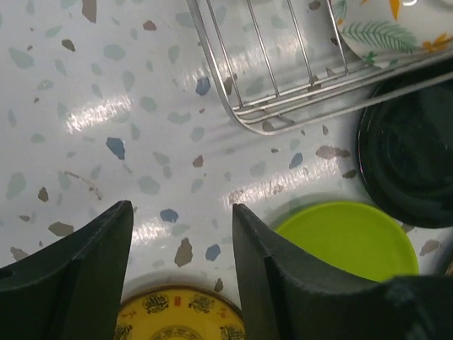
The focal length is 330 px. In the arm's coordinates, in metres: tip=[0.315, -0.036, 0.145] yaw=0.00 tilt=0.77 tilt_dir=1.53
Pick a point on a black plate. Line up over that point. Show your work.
Black plate: at (411, 134)
Where the gripper would land: (181, 171)
Error right in the image ≈ 0.203 m
Error up in the image ≈ 0.033 m
Image right, in the arm's axes = (cos(yaw), sin(yaw)) = (cos(0.00), sin(0.00)) = (1.000, 0.000)
Image up, in the arm's axes = (-sin(yaw), cos(yaw)) = (0.000, 1.000)
Move = error right × image right + error up × image up = 0.203 × (1.000, 0.000) + 0.033 × (0.000, 1.000) = (0.203, 0.033) m
New position = tip + move = (0.315, -0.036) + (0.203, 0.033) = (0.518, -0.003) m
Distance to move = √(0.203² + 0.033²) = 0.206 m
Lined up to begin with (within 0.02 m)? 0.206 ≥ 0.02, so no
